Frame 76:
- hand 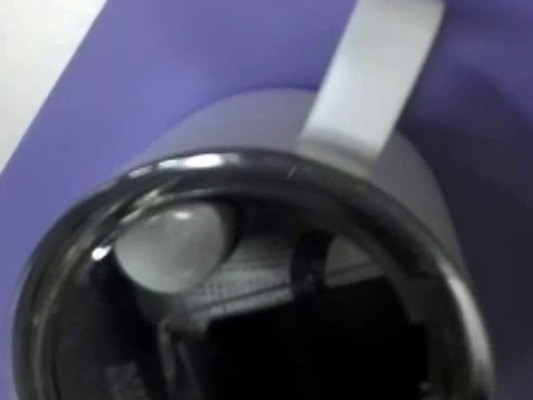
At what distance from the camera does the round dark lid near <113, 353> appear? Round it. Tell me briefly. About 18 cm.
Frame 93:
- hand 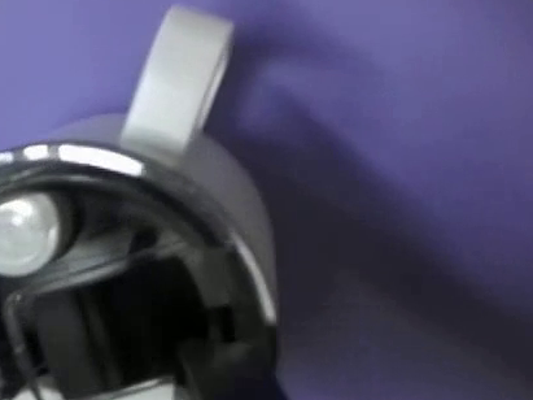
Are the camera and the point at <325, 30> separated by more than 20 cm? Yes
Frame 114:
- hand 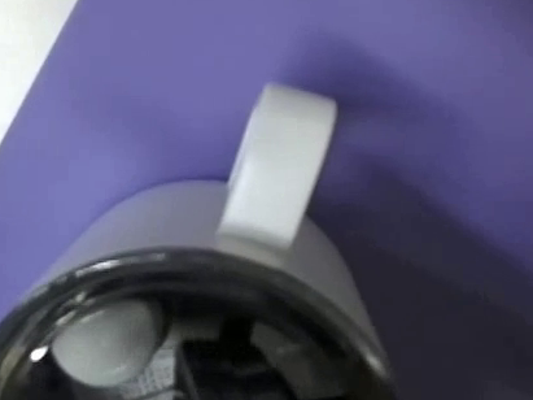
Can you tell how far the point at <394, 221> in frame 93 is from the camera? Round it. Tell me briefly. Its depth is about 28 cm.
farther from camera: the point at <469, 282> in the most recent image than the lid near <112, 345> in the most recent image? Yes
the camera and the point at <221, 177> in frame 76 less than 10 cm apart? No
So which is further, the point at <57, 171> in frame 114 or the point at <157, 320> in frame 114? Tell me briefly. That's the point at <57, 171> in frame 114.
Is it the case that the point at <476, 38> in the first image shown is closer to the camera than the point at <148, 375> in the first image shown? No
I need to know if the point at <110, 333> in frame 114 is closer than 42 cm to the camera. Yes
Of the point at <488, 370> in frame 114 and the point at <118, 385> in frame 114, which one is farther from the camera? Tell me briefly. It's the point at <488, 370> in frame 114.
